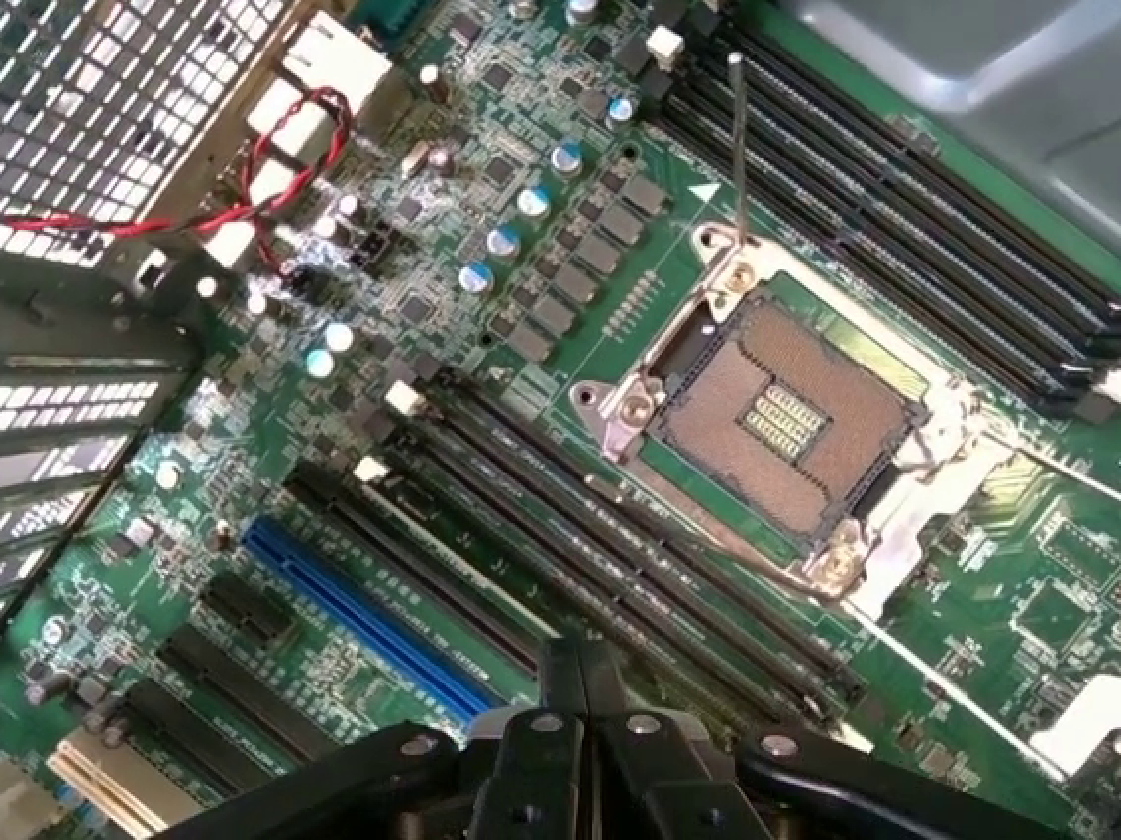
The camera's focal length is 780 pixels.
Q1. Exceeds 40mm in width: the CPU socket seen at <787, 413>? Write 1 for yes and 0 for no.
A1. 1

